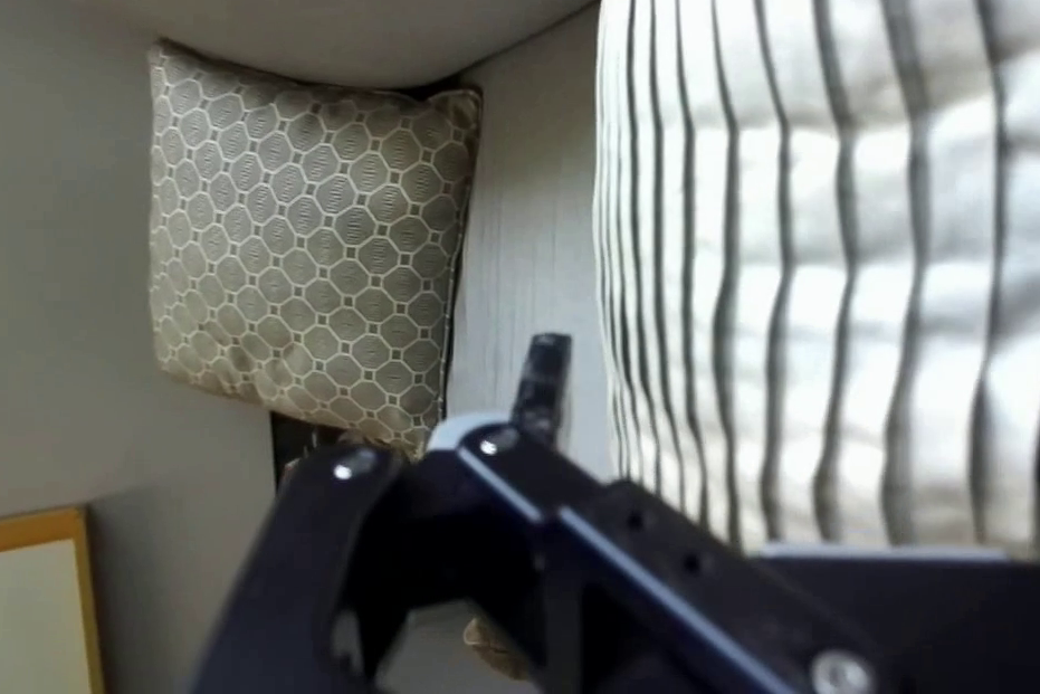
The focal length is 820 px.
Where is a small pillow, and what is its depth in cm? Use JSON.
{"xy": [309, 172], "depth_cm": 88.2}
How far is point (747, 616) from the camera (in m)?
0.075
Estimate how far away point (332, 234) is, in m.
0.896
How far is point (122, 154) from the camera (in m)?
1.389
